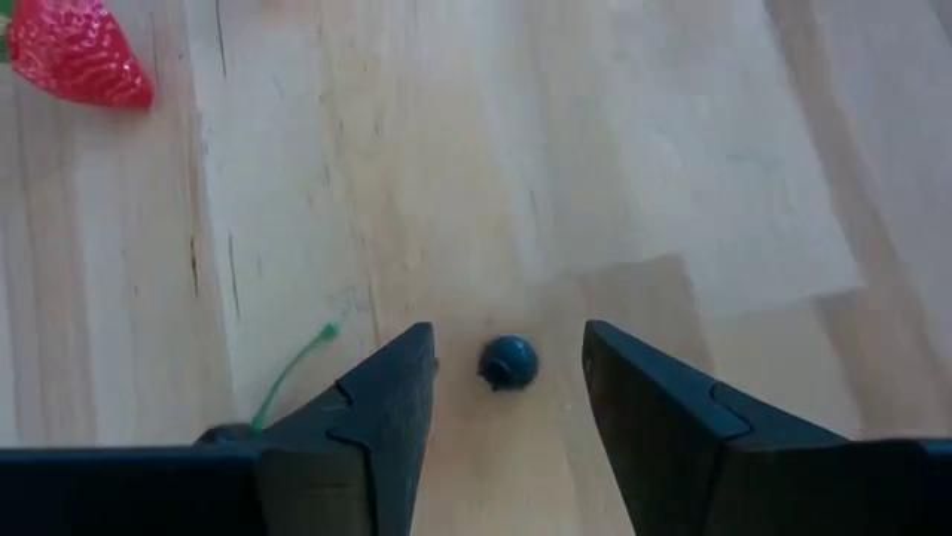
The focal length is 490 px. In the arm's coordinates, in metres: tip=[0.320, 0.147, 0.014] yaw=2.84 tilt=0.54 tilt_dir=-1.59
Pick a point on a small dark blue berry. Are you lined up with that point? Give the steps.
Small dark blue berry: at (510, 359)
Spot straight below the gripper: (525, 350)
Offset right in the picture ≈ -0.004 m
Offset up in the picture ≈ -0.002 m
Picture right, in the arm's axes = (cos(yaw), sin(yaw)) = (cos(2.84), sin(2.84)) = (-0.955, 0.297)
Picture up, in the arm's axes = (-sin(yaw), cos(yaw)) = (-0.297, -0.955)
Move = offset right × picture right + offset up × picture up = -0.004 × (-0.955, 0.297) + (-0.002) × (-0.297, -0.955) = (0.004, 0.001) m
New position = tip + move = (0.320, 0.147) + (0.004, 0.001) = (0.324, 0.148) m
Length of the move = √(0.004² + 0.001²) = 0.004 m
Lined up (within 0.02 m)? 0.004 < 0.02, so yes
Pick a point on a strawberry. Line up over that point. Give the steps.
Strawberry: at (70, 51)
Spot straight below the gripper: (525, 350)
Offset right in the picture ≈ -0.125 m
Offset up in the picture ≈ 0.084 m
Picture right, in the arm's axes = (cos(yaw), sin(yaw)) = (cos(2.84), sin(2.84)) = (-0.955, 0.297)
Picture up, in the arm's axes = (-sin(yaw), cos(yaw)) = (-0.297, -0.955)
Move = offset right × picture right + offset up × picture up = -0.125 × (-0.955, 0.297) + 0.084 × (-0.297, -0.955) = (0.094, -0.117) m
New position = tip + move = (0.320, 0.147) + (0.094, -0.117) = (0.414, 0.030) m
Length of the move = √(0.094² + (-0.117)²) = 0.150 m
Lined up before moving (within 0.02 m)? 0.150 ≥ 0.02, so no
